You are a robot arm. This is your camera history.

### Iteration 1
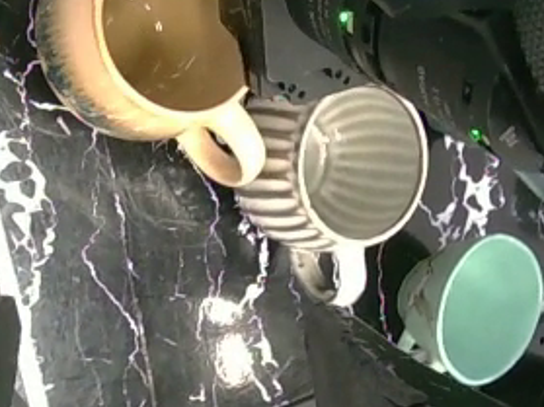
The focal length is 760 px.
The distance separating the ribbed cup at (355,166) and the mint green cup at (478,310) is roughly 14.3 centimeters.

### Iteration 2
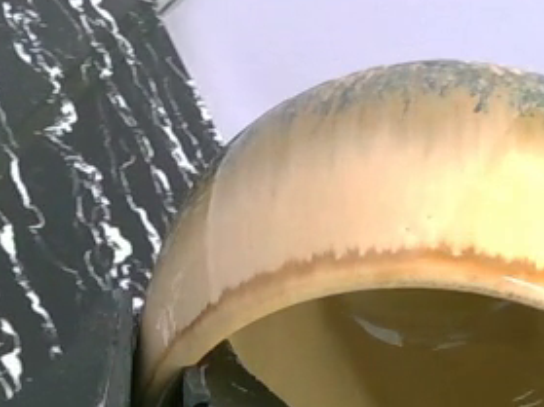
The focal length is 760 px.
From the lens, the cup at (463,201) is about 9.9 centimeters away.
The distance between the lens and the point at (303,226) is 10.3 centimeters.
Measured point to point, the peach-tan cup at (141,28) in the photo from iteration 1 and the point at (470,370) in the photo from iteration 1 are 29.2 centimeters apart.
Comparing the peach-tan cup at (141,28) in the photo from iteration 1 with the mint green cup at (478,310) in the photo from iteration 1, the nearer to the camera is the peach-tan cup.
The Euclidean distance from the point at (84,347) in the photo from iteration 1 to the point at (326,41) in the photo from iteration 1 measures 23.3 centimeters.
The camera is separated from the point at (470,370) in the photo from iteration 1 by 49.1 centimeters.
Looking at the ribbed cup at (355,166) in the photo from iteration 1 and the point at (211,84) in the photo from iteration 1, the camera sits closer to the point at (211,84) in the photo from iteration 1.
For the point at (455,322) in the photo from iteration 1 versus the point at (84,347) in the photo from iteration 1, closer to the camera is the point at (84,347) in the photo from iteration 1.
